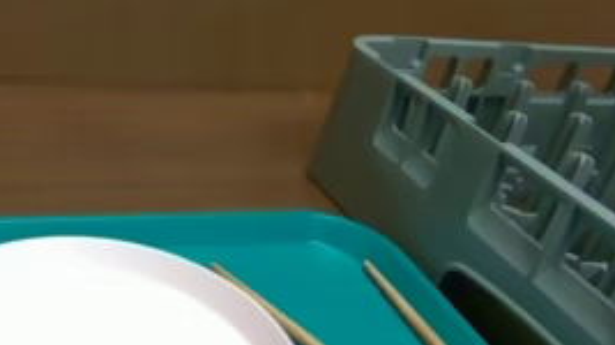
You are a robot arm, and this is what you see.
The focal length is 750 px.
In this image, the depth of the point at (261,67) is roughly 68.7 cm.
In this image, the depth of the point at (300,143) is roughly 61.9 cm.
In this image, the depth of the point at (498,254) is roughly 42.4 cm.
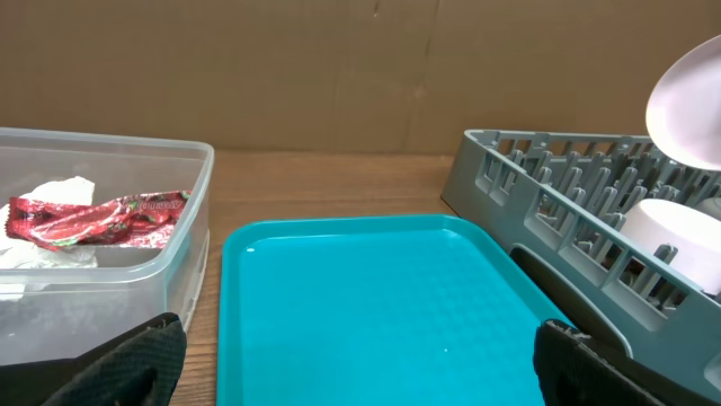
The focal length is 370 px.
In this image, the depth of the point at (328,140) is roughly 62.8 cm.
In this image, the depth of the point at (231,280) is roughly 33.0 cm.
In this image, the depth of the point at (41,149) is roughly 31.5 cm.
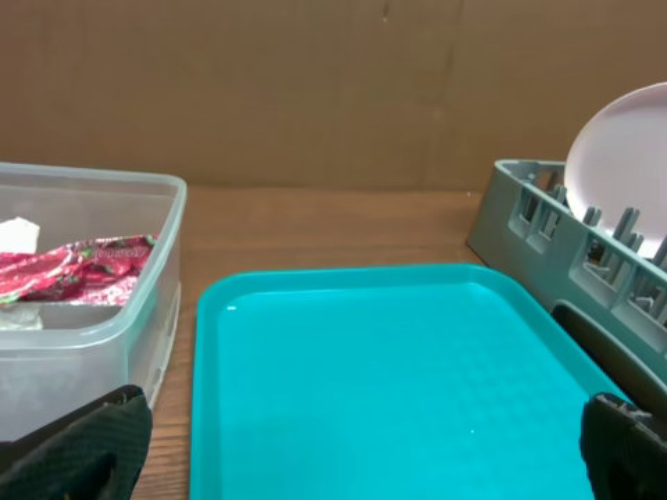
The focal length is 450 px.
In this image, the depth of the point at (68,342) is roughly 19.8 cm.
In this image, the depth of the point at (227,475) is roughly 25.9 cm.
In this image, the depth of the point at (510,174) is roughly 47.8 cm.
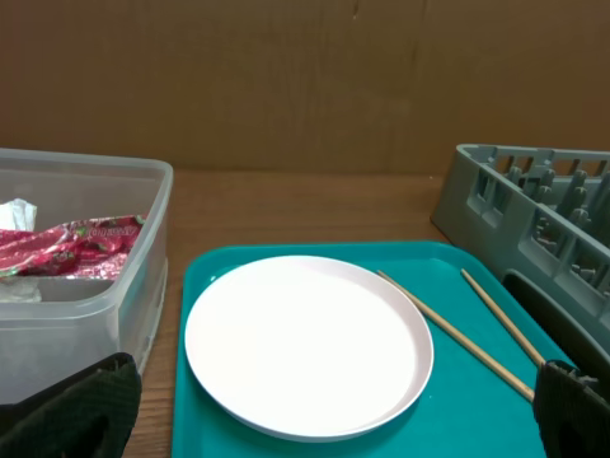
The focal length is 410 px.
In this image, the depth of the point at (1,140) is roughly 55.4 cm.
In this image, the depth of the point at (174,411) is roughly 25.7 cm.
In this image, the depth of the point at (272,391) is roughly 28.4 cm.
